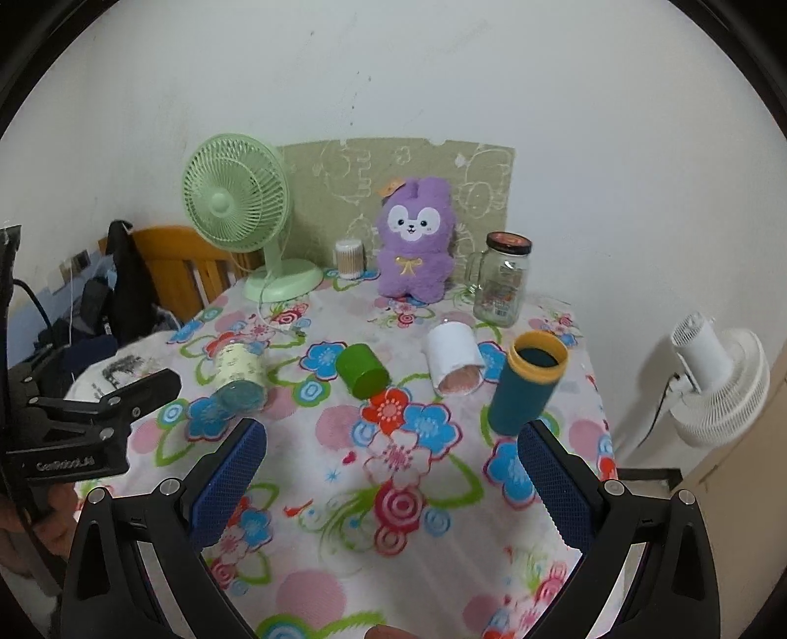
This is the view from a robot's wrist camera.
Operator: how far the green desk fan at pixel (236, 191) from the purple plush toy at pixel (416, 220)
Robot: 29.7 centimeters
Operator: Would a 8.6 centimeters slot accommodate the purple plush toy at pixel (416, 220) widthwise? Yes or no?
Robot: no
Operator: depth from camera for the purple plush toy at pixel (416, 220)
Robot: 47.8 centimeters
